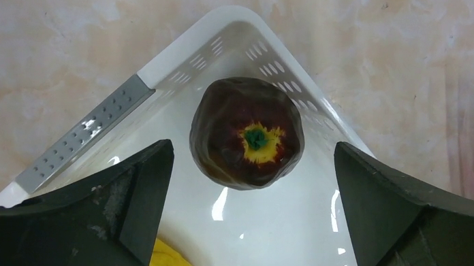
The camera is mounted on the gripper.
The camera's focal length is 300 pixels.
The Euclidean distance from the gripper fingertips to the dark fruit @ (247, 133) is 8mm.
